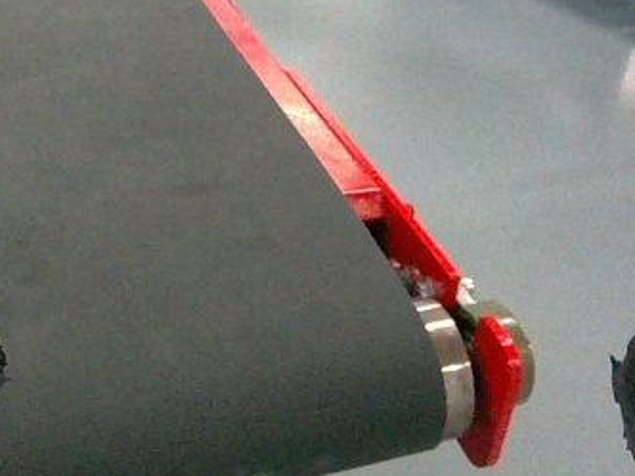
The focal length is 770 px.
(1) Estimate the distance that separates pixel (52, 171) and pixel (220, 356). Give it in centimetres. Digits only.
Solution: 23.1
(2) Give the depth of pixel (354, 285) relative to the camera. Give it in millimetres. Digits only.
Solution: 472
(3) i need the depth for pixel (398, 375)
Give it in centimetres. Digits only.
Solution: 43.8
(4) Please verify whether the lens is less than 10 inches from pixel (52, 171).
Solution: no
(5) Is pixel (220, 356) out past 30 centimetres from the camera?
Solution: yes
